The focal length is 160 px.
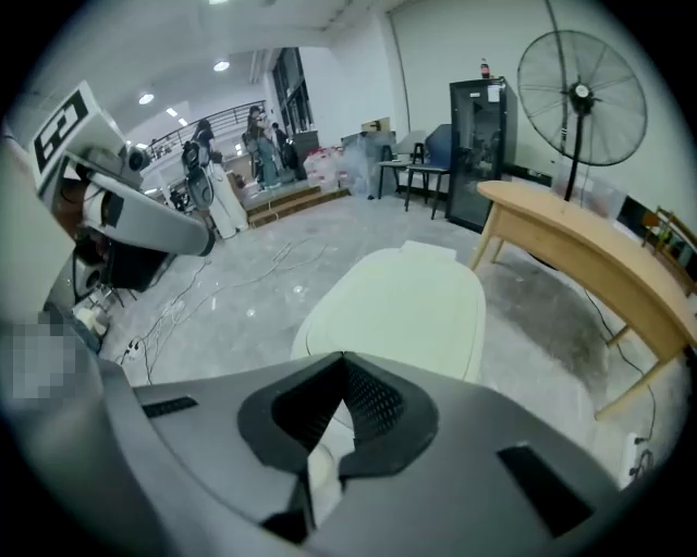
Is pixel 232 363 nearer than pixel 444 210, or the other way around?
pixel 232 363

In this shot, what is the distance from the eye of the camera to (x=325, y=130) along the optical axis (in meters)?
2.715

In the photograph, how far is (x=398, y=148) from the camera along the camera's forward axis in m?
1.613

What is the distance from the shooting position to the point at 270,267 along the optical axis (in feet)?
3.631

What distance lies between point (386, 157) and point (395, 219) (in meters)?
0.939

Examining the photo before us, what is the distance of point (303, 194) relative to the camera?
2244 millimetres

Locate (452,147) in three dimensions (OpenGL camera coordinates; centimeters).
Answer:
(75.9, 90.6, -86.6)

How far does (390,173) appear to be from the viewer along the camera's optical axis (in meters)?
1.864

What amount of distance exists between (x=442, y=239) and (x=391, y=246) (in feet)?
1.209

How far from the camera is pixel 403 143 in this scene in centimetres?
154.6

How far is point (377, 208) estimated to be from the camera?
65.59 inches

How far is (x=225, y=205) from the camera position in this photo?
1710 mm

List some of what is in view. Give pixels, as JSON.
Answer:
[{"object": "bin", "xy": [403, 305]}]

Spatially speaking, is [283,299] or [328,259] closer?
[283,299]

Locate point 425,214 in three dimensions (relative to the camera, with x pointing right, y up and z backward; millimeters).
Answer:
(734, 554, -1374)

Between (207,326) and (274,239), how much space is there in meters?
0.968

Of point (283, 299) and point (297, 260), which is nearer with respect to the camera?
point (283, 299)

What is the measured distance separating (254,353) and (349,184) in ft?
7.628
